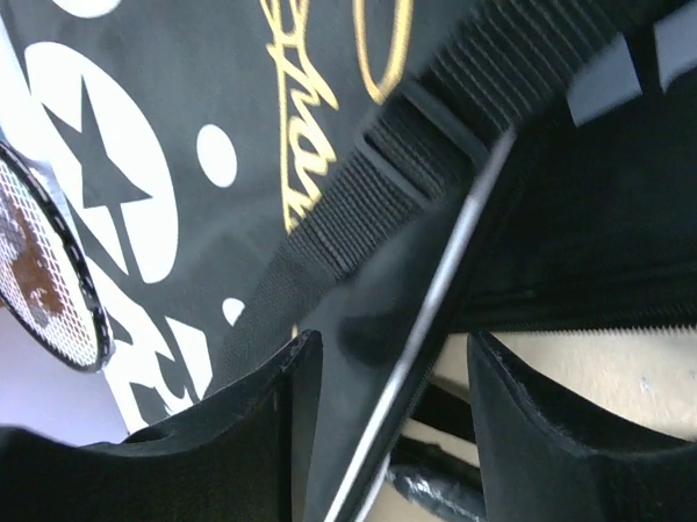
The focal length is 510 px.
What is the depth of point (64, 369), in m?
0.704
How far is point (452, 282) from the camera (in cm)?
12.7
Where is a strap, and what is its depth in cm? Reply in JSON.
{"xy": [508, 60], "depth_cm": 10.0}
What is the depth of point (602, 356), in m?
0.163
